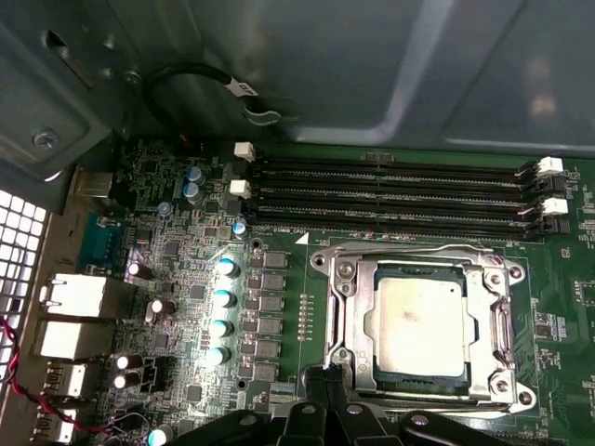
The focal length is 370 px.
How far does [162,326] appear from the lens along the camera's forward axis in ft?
0.581

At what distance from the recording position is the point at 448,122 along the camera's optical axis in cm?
17.2

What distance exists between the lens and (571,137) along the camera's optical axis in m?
0.178

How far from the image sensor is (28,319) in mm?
146

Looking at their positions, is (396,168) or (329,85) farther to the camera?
(396,168)

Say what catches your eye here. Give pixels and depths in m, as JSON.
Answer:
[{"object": "cpu cover", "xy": [496, 321], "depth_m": 0.165}, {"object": "green motherboard", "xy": [186, 278], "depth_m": 0.183}]

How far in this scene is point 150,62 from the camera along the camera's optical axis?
0.146 m

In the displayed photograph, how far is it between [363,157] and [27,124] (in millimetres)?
144

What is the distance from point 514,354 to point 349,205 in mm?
102

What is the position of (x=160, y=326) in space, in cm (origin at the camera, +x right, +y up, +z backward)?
(-6.5, -4.7, -17.7)

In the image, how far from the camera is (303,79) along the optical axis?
0.511ft

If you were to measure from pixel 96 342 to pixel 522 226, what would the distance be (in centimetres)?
20.7

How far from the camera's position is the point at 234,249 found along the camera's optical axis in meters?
0.185

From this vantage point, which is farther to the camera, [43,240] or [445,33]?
[43,240]

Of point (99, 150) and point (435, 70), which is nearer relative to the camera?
point (435, 70)

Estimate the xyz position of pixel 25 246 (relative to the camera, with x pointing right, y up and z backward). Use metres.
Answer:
(-0.107, -0.007, -0.144)

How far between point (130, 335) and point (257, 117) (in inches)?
4.82

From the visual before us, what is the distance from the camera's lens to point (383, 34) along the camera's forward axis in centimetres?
12.8
